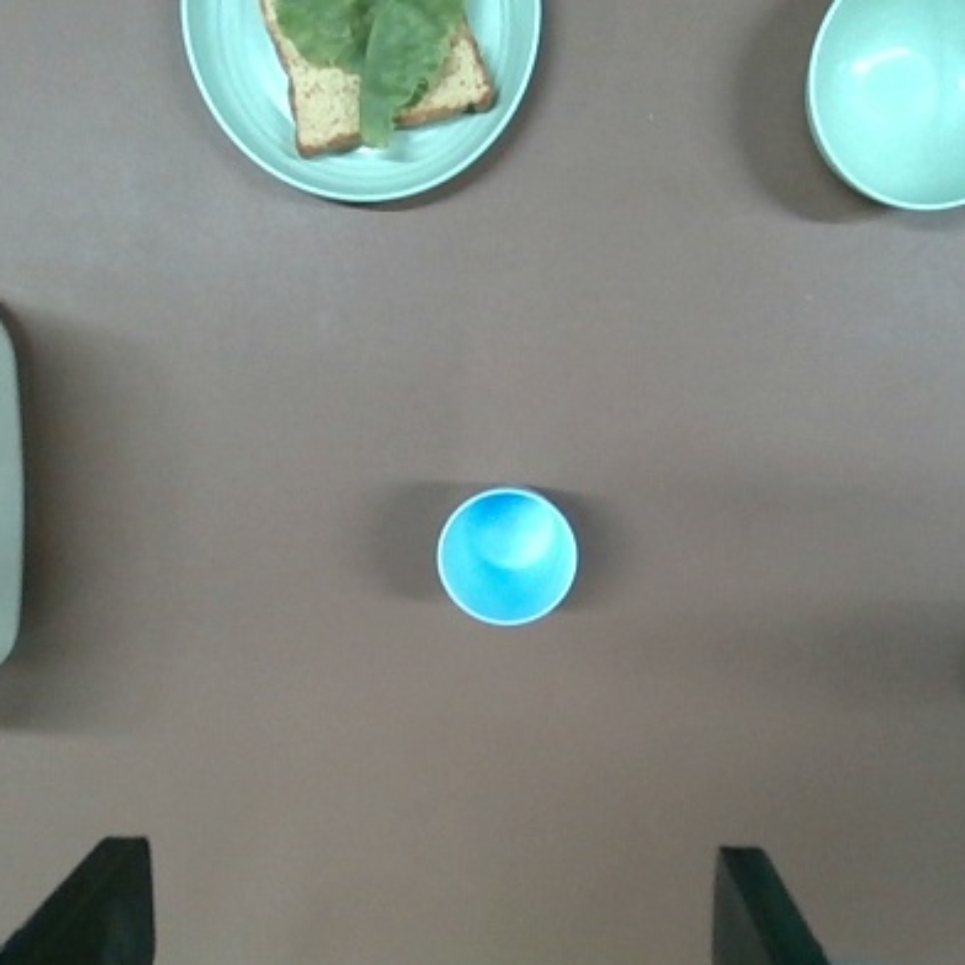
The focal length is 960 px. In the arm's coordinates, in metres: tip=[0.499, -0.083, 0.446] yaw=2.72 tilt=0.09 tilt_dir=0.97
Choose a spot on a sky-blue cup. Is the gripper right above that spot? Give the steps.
Sky-blue cup: at (505, 545)
Where the gripper would land: (490, 511)
Error right in the picture ≈ 0.009 m
Error up in the picture ≈ -0.022 m
Picture right, in the arm's axes = (cos(yaw), sin(yaw)) = (cos(2.72), sin(2.72)) = (-0.912, 0.409)
Picture up, in the arm's axes = (-sin(yaw), cos(yaw)) = (-0.409, -0.912)
Move = error right * picture right + error up * picture up = 0.009 * (-0.912, 0.409) + (-0.022) * (-0.409, -0.912) = (0.001, 0.024) m
Target = tip + move = (0.499, -0.083) + (0.001, 0.024) = (0.500, -0.059) m
Distance to move = sqrt(0.001^2 + 0.024^2) = 0.024 m
Lined up (within 0.02 m)? 0.024 >= 0.02, so no
